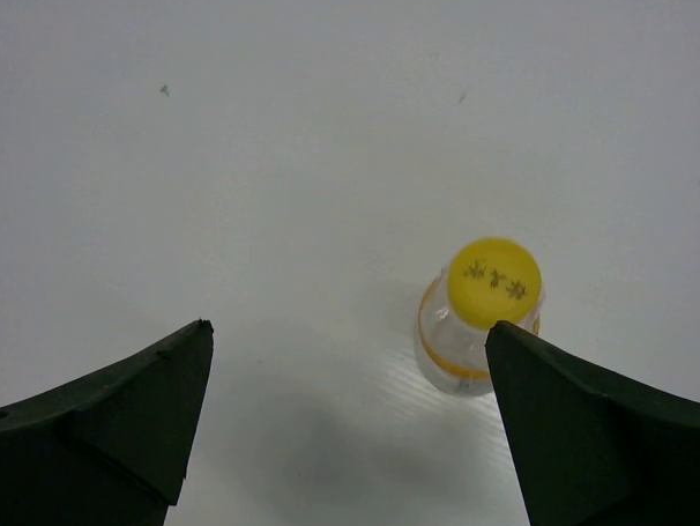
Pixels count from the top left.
- Depth check: which is nearer the camera, the short yellow-capped bottle at 478,316 or the spot at 302,416? Answer in a sentence.
- The short yellow-capped bottle at 478,316 is closer.
- Roughly how far is the spot at 375,268 from the short yellow-capped bottle at 478,316 in the actual scene? Tell me briefly.
- 163 mm
- Estimate the camera's range to the spot at 318,317. Tell me briefly.
- 310 mm or so.
- Depth difference? the spot at 375,268 vs. the spot at 410,462. Tell me briefly.
- By about 44 mm.
